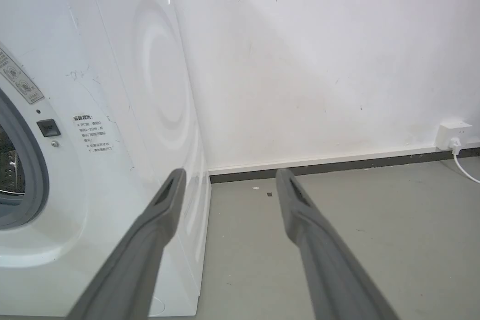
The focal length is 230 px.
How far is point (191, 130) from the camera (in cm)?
65.2
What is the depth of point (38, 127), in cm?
28.2
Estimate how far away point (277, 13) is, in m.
0.632
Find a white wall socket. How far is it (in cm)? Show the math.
Pixel: (452, 129)
Opposite edges: (438, 130), (467, 140)
Size in pixels = √((467 − 438)² + (140 − 130)²) = 31 px
True size ≈ 10.4 cm
Depth = focal length × true size / size in pixels = 230 × 10.4 / 31 = 77.2 cm
